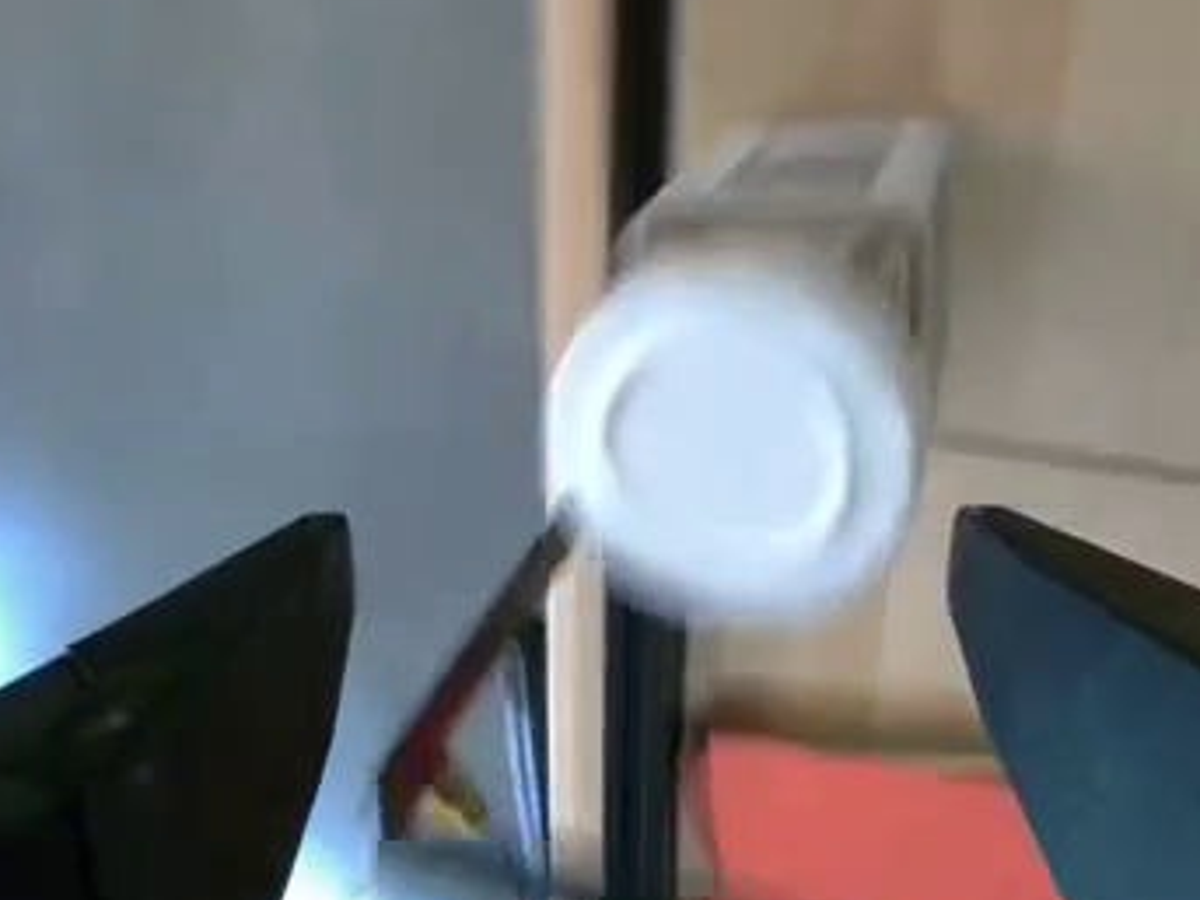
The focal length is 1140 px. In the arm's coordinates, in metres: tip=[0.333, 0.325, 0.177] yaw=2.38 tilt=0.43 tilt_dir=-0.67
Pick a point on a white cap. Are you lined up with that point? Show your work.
White cap: pixel (736, 404)
Where the gripper would land: (721, 467)
Error right in the picture ≈ 0.002 m
Error up in the picture ≈ 0.007 m
Picture right, in the arm's axes = (cos(yaw), sin(yaw)) = (cos(2.38), sin(2.38)) = (-0.724, 0.690)
Picture up, in the arm's axes = (-sin(yaw), cos(yaw)) = (-0.690, -0.724)
Move = error right · picture right + error up · picture up = 0.002 · (-0.724, 0.690) + 0.007 · (-0.690, -0.724) = (-0.006, -0.004) m
New position = tip + move = (0.333, 0.325) + (-0.006, -0.004) = (0.327, 0.321) m
Length of the move = √((-0.006)² + (-0.004)²) = 0.007 m
Lined up (within 0.02 m)? 0.007 < 0.02, so yes
